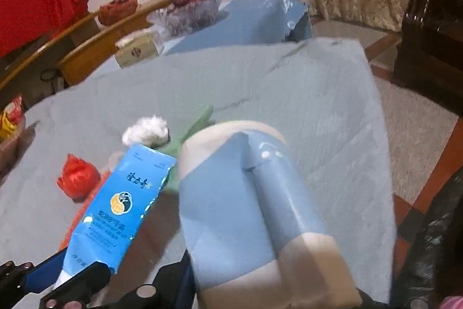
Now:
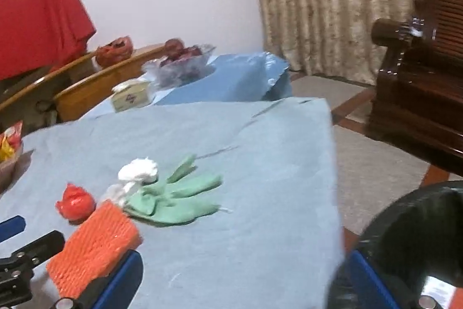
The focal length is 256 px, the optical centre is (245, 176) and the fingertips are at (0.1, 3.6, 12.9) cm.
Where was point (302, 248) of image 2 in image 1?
[358, 223]
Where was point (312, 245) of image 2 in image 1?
[368, 221]
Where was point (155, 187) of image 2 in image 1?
[167, 150]
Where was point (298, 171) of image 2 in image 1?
[342, 124]
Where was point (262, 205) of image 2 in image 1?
[301, 165]
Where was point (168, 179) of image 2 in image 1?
[183, 138]
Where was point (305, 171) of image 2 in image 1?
[350, 124]
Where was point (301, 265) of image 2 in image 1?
[359, 245]
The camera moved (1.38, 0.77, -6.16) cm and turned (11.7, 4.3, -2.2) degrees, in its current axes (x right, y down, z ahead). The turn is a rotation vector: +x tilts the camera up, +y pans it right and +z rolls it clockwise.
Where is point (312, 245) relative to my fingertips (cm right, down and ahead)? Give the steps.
Match in image 1: (368, 221)
Lens distortion: too large to triangulate
Estimated depth ≈ 21.9 cm
Right of the camera ≈ 6.1 cm
Down from the camera ≈ 6.2 cm
Offset = (right, down, depth) − fingertips = (6.1, 6.2, 21.9) − (0.1, 3.6, 12.9) = (6.0, 2.6, 9.0) cm
Between the fingers? no
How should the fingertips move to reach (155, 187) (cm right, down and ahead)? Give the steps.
Match in image 1: (167, 150)
Lens distortion: too large to triangulate
Estimated depth ≈ 31.7 cm
Right of the camera ≈ -11.6 cm
Down from the camera ≈ 1.4 cm
Offset = (right, down, depth) − fingertips = (-11.6, 1.4, 31.7) − (0.1, 3.6, 12.9) = (-11.7, -2.2, 18.8) cm
Between the fingers? no
